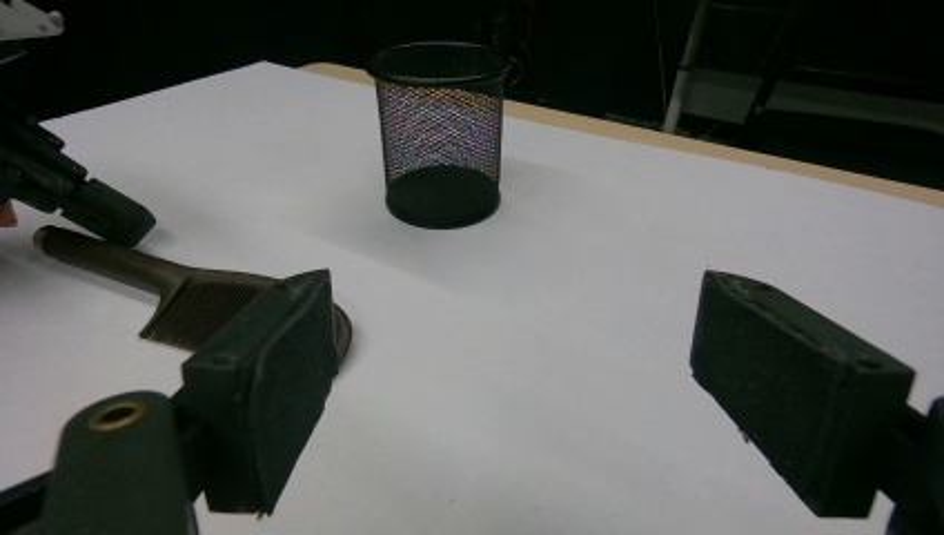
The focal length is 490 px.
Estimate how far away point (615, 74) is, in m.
1.87
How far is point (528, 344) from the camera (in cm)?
24.3
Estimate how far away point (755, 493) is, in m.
0.18
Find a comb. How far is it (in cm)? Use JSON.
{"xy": [205, 295], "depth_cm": 25.6}
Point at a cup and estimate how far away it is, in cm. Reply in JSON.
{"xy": [457, 150], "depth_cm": 29.1}
